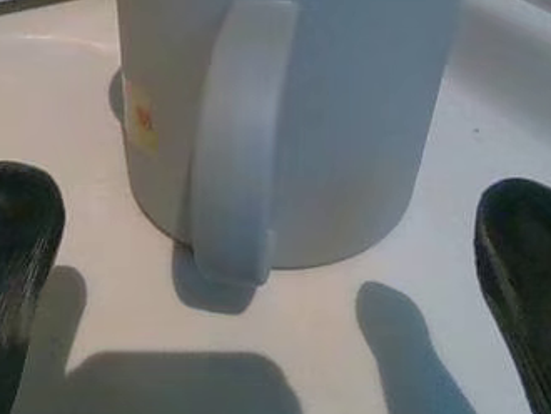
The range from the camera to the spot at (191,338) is 5.5in.
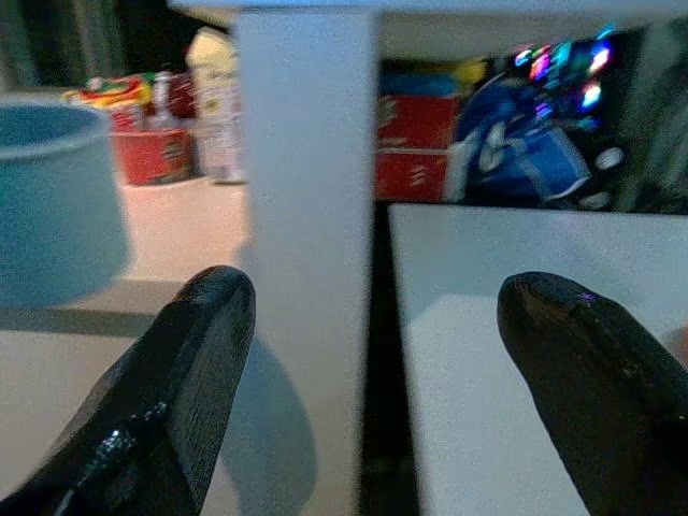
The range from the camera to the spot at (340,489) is 16.6in.
